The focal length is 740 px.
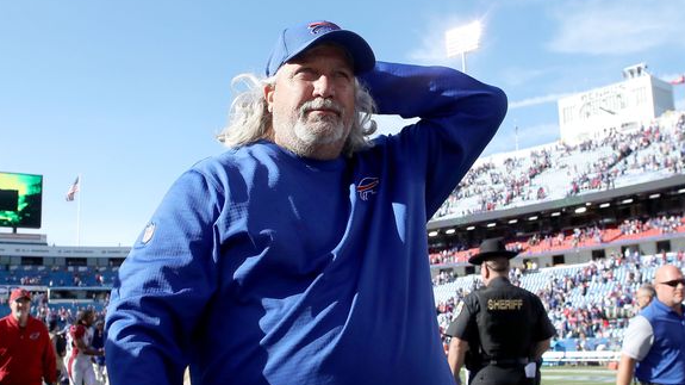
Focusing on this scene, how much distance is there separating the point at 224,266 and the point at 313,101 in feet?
1.82

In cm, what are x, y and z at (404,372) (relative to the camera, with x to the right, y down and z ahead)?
(15, 44, 178)

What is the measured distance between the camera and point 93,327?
47.0 ft

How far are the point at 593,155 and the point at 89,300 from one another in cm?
4711

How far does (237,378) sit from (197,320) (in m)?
0.18

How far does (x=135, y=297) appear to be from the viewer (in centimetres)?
170

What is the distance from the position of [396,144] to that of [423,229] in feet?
1.17

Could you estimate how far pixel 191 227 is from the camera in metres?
1.81

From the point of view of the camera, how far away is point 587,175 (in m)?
53.1

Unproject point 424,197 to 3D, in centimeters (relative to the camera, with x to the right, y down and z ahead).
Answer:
(25, 1, 224)

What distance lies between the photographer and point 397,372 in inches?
69.6

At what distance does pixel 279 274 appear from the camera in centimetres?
184

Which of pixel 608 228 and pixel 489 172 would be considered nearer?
pixel 608 228

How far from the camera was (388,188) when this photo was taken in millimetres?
2138

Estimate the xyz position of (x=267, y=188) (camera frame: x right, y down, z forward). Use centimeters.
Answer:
(-20, -1, 194)

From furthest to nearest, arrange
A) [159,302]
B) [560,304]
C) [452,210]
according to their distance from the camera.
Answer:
[452,210], [560,304], [159,302]

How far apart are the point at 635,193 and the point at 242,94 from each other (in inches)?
1793

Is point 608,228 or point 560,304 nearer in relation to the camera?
point 560,304

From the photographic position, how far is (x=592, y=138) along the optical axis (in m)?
62.3

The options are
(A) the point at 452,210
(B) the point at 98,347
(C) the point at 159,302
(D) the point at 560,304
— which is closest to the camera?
(C) the point at 159,302

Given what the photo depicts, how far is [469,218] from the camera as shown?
53491 mm

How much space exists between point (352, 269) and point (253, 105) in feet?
2.37

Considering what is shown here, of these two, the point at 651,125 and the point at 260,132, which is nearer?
the point at 260,132
